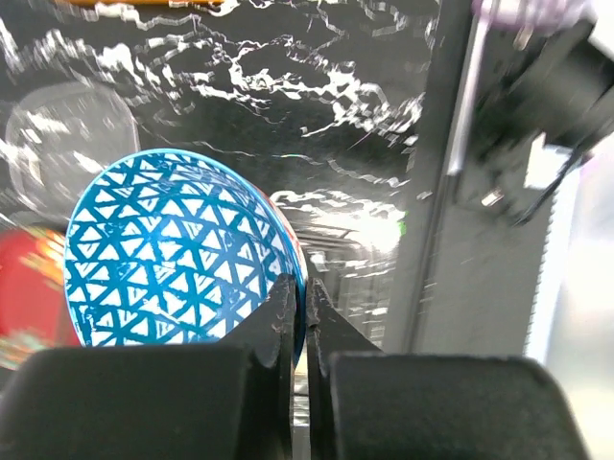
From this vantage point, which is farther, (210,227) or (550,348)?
(550,348)

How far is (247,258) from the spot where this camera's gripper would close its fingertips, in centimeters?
3.9

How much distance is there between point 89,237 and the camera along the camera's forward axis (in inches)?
6.74

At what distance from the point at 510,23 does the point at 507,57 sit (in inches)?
1.68

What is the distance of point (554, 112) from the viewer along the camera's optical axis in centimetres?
27.7

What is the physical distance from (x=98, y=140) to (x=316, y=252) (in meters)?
0.277

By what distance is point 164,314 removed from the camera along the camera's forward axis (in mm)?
177

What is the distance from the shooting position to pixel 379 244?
1.338 ft

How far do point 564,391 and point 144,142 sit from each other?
1.488 ft

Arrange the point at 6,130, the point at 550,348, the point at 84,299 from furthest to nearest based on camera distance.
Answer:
the point at 6,130
the point at 550,348
the point at 84,299

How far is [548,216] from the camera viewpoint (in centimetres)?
39.7

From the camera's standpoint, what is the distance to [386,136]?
16.09 inches

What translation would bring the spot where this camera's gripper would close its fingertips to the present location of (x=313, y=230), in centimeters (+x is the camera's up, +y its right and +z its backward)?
(2.3, 0.7, -26.1)

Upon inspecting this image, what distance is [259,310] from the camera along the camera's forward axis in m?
0.102

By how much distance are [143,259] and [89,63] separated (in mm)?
360

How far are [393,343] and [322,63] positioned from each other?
0.393 metres

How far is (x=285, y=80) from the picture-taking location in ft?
1.356

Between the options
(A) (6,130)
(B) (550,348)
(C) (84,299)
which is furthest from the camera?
(A) (6,130)

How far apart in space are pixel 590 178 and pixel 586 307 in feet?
0.454

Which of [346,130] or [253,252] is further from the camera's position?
[346,130]

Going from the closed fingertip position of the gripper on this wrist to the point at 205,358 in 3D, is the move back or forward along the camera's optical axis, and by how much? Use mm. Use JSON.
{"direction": "back", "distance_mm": 109}

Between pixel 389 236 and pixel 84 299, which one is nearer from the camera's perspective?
pixel 84 299

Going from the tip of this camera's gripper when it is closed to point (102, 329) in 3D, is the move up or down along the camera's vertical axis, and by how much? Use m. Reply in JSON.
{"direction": "down", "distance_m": 0.025}

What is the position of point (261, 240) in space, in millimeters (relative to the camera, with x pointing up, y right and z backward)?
(-3, -22, -176)

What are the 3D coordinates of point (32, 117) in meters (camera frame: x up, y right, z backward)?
(0.133, -0.317, -0.424)

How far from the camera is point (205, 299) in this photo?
17.6 cm

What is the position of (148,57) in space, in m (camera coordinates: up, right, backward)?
(0.199, -0.181, -0.419)
